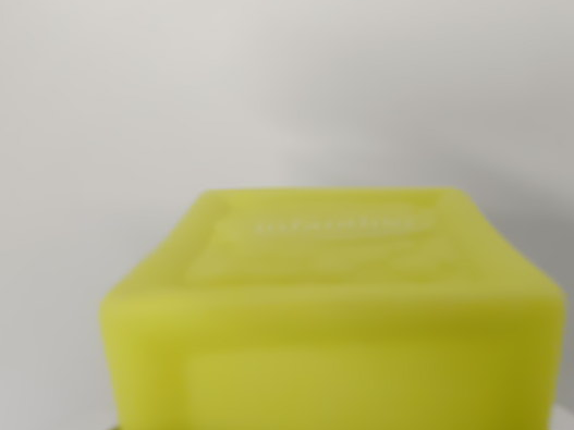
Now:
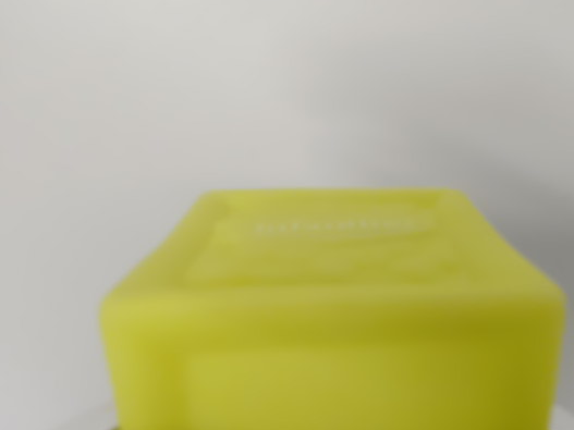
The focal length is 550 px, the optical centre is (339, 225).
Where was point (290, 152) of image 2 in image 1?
[271, 182]
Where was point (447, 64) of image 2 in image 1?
[485, 63]
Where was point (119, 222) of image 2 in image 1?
[43, 274]
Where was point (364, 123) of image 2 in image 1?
[371, 143]
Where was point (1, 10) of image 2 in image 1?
out of view
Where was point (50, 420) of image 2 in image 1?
out of view
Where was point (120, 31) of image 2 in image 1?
[35, 17]
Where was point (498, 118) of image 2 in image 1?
[553, 135]
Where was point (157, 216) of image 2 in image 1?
[93, 266]
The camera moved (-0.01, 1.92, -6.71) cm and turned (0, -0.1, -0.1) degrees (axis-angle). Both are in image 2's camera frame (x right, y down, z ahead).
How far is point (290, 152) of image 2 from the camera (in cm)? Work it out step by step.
Same point in image 1: (271, 182)
Lens distortion: small
Without the rotation = (271, 182) rotated by (0, 0.1, 0.1) degrees = (272, 182)
Parallax in y = 182 - 152 = 30 px
Pixels from centre = 182 - 225 = -43 px
Depth = (focal length * move down - pixels from centre * move ahead) / parallax = (550 * 1.92 - (-43) * (-6.71)) / 30 = (1056 - 288.53) / 30 = 767.47 / 30 = 25.6 cm
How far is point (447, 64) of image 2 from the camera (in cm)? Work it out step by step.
Same point in image 1: (485, 63)
Lens distortion: small
Without the rotation = (485, 63) rotated by (0, 0.1, 0.1) degrees = (486, 63)
Parallax in x = 486 - 447 = 39 px
Pixels from centre = 486 - 339 = 147 px
Depth = (focal length * move right - pixels from centre * move ahead) / parallax = (550 * (-0.01) - 147 * (-6.71)) / 39 = (-5.5 - (-986.37)) / 39 = 980.87 / 39 = 25.2 cm
